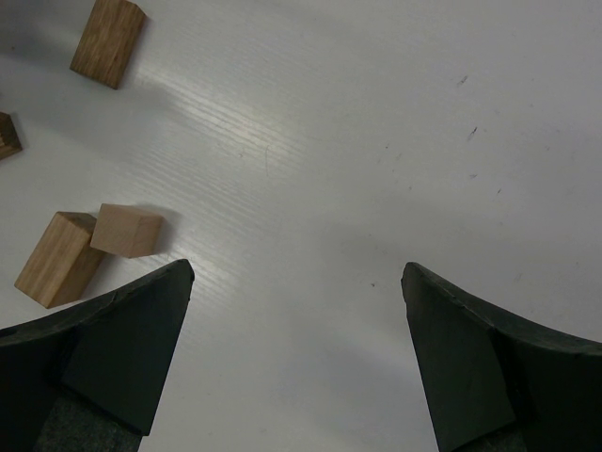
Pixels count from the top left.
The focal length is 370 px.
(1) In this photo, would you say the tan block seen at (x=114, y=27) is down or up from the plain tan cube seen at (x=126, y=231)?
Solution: up
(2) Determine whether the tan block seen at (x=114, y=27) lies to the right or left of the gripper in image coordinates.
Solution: left
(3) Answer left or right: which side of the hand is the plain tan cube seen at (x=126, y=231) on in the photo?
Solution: left
